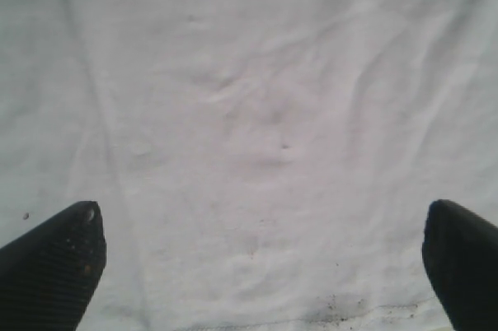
Q: Say the move that gets the fingers lined up with the hem @ column 346, row 315. Measure in cm.
A: 4.8 cm to the right, 11.4 cm down
Q: What is the depth value of the hem @ column 346, row 315? Measure in cm.
A: 23.5 cm
